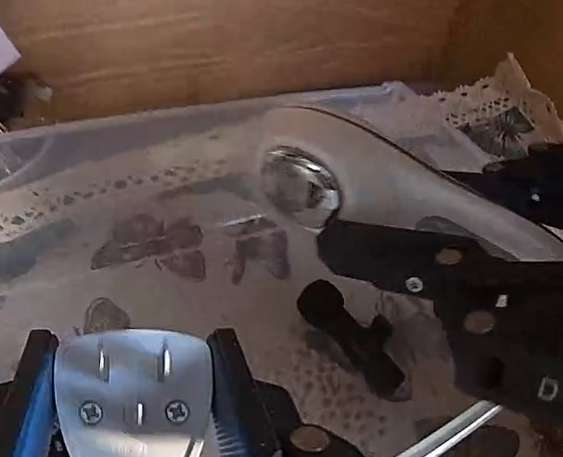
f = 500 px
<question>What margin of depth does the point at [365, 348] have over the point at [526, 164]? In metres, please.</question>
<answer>0.045</answer>
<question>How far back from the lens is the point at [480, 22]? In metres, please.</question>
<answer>0.436</answer>
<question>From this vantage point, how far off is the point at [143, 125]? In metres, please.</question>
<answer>0.198</answer>
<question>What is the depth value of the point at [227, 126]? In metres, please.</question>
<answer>0.219</answer>
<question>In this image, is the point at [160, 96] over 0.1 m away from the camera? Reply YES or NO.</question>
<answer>YES</answer>
